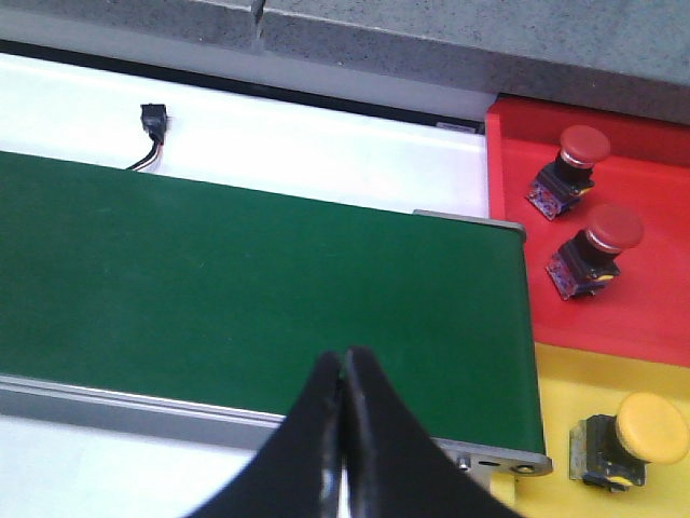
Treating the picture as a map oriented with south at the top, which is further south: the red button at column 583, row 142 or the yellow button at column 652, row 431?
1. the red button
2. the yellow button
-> 1.
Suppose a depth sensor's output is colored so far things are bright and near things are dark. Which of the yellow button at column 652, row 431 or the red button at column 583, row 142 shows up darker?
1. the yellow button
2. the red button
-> 1.
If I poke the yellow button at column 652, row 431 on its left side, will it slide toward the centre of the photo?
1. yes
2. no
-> 2.
